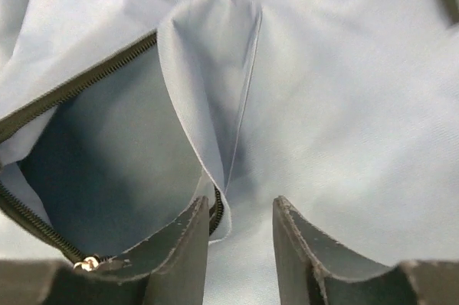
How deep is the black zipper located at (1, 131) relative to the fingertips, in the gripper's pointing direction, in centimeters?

Something like 3.2 centimeters.

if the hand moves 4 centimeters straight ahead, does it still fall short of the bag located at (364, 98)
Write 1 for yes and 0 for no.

1

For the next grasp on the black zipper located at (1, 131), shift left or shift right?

Left for the black zipper located at (1, 131).

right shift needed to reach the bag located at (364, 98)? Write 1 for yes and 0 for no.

1

